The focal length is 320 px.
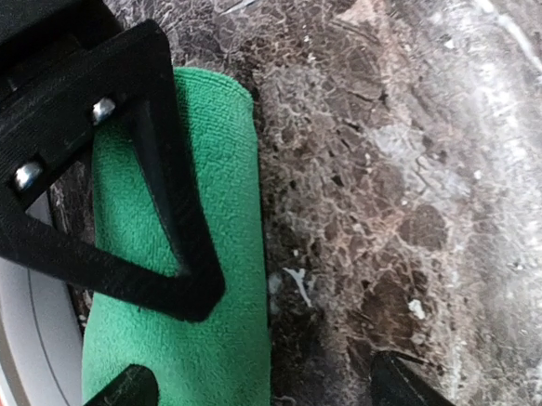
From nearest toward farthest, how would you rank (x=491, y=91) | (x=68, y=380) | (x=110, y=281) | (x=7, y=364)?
(x=110, y=281) → (x=491, y=91) → (x=7, y=364) → (x=68, y=380)

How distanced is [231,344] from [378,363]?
4.7cm

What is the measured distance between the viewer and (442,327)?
0.10 metres

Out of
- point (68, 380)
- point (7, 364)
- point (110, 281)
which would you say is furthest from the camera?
point (68, 380)

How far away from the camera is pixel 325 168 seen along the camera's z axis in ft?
0.38

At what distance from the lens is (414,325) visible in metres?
0.10

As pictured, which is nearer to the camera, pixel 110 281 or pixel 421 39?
pixel 110 281

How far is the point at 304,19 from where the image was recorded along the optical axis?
11.5cm

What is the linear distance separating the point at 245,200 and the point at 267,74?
0.06 m

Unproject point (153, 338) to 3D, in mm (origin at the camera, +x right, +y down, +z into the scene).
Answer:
(-34, 39, 82)

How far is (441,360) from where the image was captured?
0.320 feet

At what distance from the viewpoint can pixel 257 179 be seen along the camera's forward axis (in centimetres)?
11.4

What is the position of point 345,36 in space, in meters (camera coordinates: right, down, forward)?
(0.029, -0.063, 0.108)

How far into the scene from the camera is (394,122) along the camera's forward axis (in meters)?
0.10

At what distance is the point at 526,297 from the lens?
84mm

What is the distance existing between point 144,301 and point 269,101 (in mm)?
88

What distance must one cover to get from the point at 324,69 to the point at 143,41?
7.3cm

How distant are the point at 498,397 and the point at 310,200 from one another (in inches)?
4.39

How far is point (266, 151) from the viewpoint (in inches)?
4.89

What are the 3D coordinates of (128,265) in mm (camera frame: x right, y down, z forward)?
(-33, 15, 68)

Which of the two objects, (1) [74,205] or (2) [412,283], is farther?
(1) [74,205]

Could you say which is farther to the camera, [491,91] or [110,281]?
[491,91]

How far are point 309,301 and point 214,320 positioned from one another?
4.3 cm
